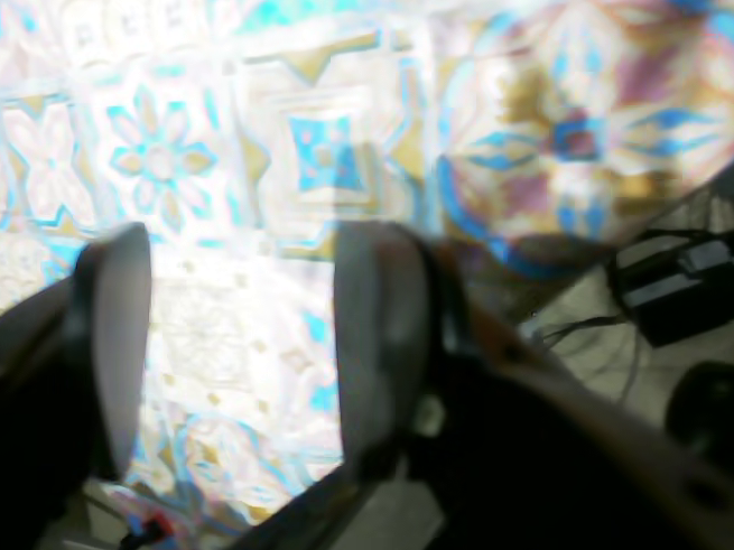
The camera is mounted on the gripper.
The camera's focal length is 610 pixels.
Please verify whether the lens is less than 17 centimetres from point (316, 190). Answer yes or no.
no
Please verify whether the lens is less than 20 centimetres from point (52, 114). Answer yes or no.
no
Please verify whether the lens is less than 50 centimetres from point (662, 295). Answer yes or no.
no
Please verify whether the lens is less than 6 centimetres from point (522, 388). Answer yes or no.
no
Please verify whether the lens is less than 20 centimetres from point (157, 338). Answer yes or no.
no
Please verify whether the lens is less than 15 centimetres from point (399, 1). Answer yes or no.
no
